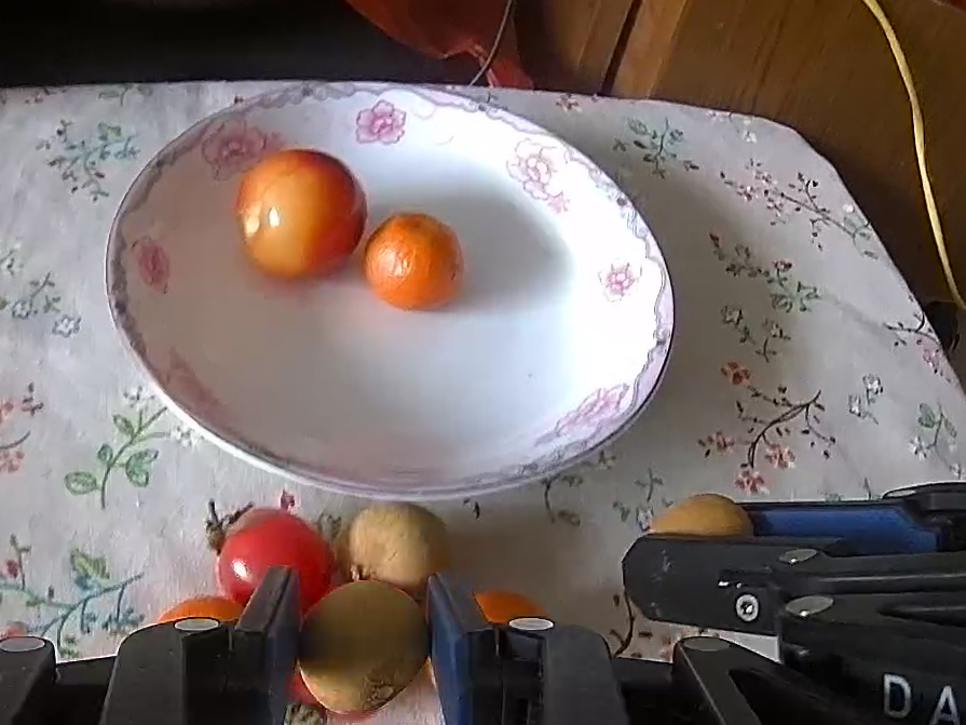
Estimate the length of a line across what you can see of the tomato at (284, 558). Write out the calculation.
Physical span ≈ 3.0 cm
Endpoints: (218, 553), (334, 563)
Apparent span = √((334 - 218)² + (563 - 553)²) = 116 px
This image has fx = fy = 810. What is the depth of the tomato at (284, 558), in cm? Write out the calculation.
Distance from the camera = focal length · physical span / apparent span = 810 · 3.0 / 116 = 20.9 cm
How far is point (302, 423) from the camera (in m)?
0.238
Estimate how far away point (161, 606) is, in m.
0.212
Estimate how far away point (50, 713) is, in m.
0.088
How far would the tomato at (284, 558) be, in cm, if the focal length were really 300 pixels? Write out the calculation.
Distance from the camera = focal length · physical span / apparent span = 300 · 3.0 / 116 = 7.8 cm
